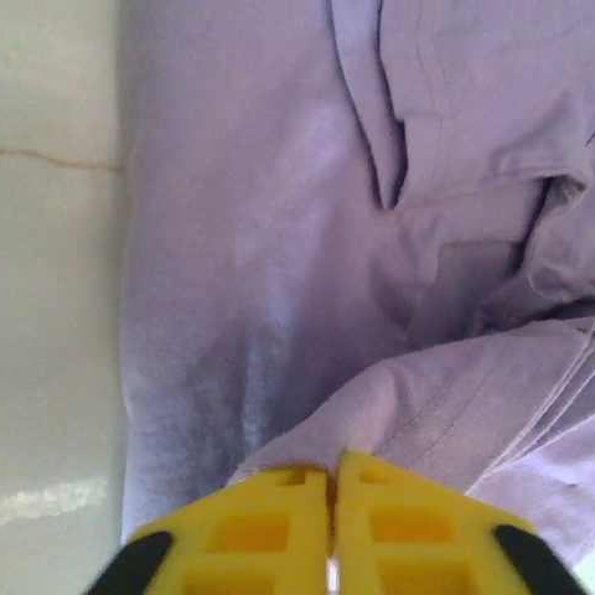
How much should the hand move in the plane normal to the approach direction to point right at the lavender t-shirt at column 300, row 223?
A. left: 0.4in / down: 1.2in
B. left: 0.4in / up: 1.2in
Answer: B
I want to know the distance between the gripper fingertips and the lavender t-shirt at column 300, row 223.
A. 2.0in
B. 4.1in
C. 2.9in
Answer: C
